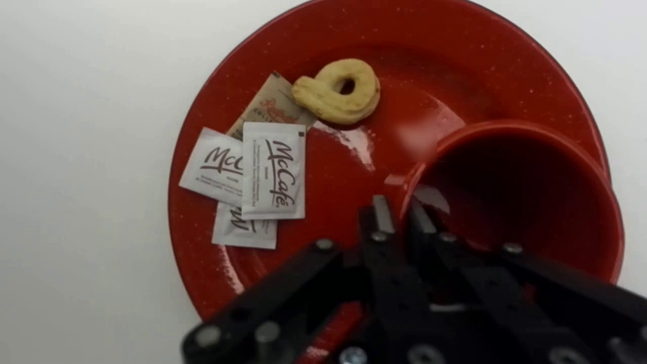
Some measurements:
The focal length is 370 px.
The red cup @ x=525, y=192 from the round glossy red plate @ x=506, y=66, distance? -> The estimated distance from the round glossy red plate @ x=506, y=66 to the red cup @ x=525, y=192 is 3.1 inches.
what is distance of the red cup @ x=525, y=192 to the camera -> The image puts the red cup @ x=525, y=192 at a depth of 7.5 inches.
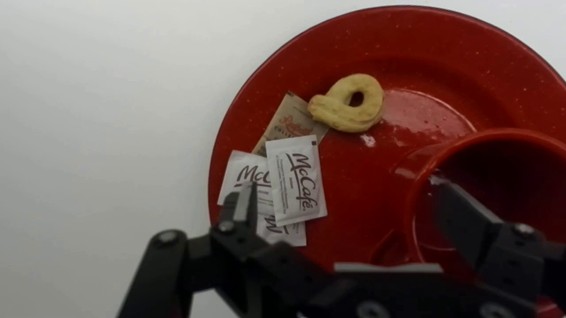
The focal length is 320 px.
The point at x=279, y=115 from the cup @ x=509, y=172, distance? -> The estimated distance from the cup @ x=509, y=172 to the point at x=279, y=115 is 6.3 inches.
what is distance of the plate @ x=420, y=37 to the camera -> The image puts the plate @ x=420, y=37 at a depth of 8.8 inches.
